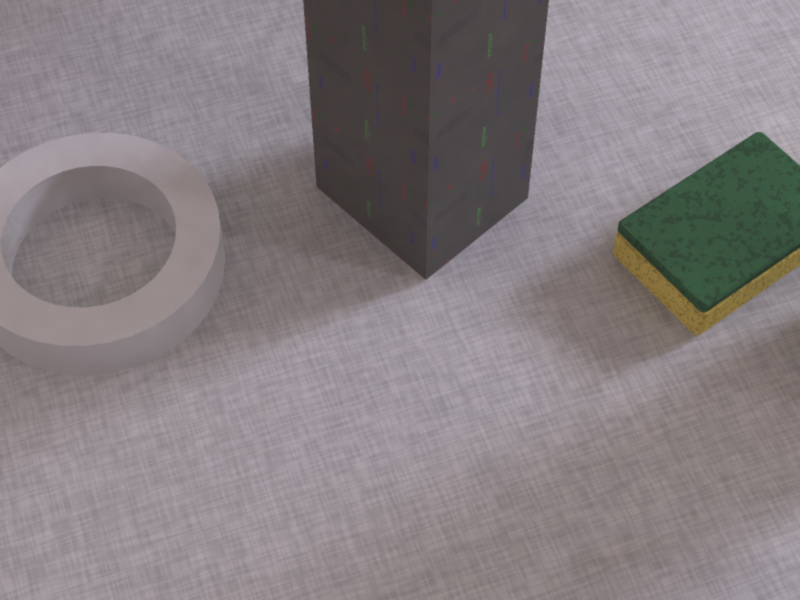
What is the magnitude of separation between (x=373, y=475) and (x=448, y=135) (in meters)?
0.143

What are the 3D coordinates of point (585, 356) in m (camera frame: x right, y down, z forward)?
(0.080, 0.024, 0.711)

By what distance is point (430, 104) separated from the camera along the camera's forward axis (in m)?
0.632

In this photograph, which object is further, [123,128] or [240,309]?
[123,128]

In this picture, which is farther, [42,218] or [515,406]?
[42,218]

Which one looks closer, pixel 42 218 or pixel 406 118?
pixel 406 118

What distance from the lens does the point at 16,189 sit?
73.1 centimetres

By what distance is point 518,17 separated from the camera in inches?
25.17

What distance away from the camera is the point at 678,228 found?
0.717 m

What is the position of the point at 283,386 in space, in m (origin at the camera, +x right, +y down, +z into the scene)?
(-0.050, 0.037, 0.703)

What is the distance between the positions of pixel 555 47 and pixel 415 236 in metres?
0.153

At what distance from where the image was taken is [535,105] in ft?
2.297

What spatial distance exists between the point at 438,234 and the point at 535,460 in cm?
10.7

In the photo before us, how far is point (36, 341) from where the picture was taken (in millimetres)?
687

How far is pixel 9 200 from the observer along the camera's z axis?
727 millimetres

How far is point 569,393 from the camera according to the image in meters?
0.700

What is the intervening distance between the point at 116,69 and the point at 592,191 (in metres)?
0.239
